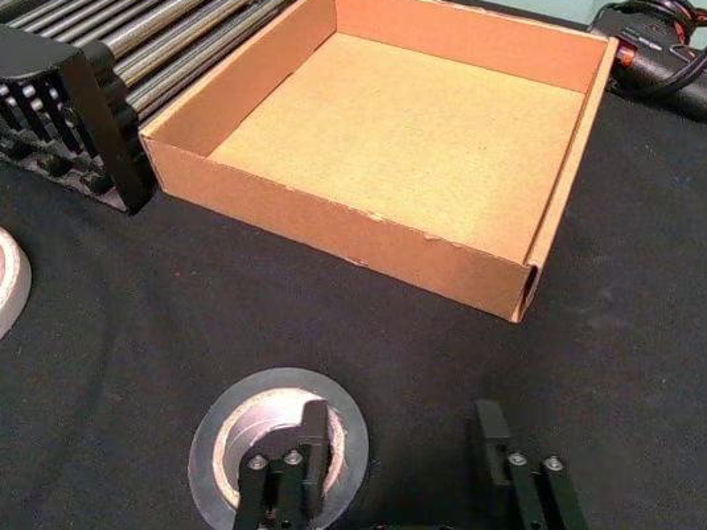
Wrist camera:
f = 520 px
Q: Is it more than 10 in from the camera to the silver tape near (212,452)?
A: No
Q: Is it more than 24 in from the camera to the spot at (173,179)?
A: No
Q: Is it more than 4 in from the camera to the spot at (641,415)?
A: Yes
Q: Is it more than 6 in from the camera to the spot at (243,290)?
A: Yes
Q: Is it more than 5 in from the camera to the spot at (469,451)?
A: Yes
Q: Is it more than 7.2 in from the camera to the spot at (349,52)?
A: Yes
